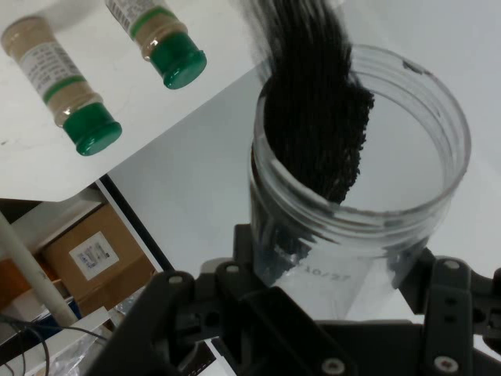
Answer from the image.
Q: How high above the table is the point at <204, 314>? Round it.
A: Its height is 23 cm.
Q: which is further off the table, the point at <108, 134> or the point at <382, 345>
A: It's the point at <382, 345>.
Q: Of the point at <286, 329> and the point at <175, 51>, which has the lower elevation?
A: The point at <175, 51> is lower.
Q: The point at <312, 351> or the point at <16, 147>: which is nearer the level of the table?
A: The point at <16, 147> is lower.
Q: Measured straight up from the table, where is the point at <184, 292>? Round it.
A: Its height is 22 cm.
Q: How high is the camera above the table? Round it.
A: The camera is at 22 cm.
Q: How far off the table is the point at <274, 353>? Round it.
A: Its height is 25 cm.
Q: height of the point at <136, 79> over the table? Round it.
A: It's 0 cm up.
